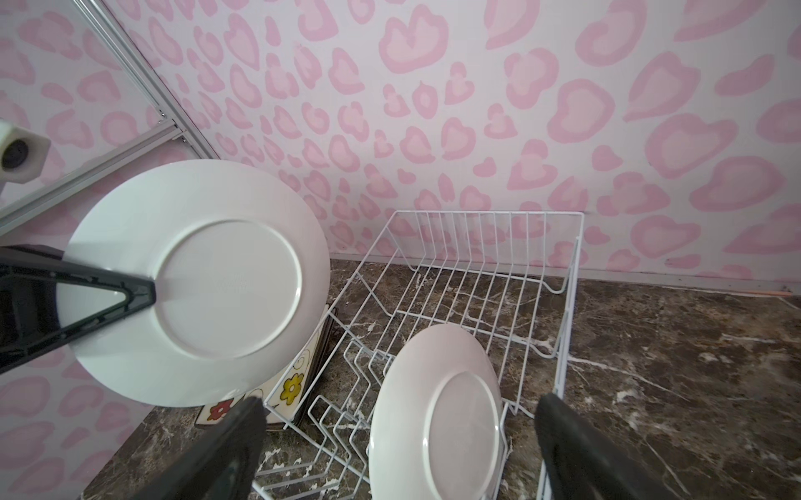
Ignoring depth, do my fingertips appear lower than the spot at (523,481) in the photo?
No.
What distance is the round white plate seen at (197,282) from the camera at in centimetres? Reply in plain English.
The depth of the round white plate seen at (197,282) is 21 cm.
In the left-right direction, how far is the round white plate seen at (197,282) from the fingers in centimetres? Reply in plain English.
With respect to the gripper tips, the lateral displacement of the round white plate seen at (197,282) is 15 cm to the left.
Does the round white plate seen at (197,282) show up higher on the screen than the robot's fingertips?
Yes.
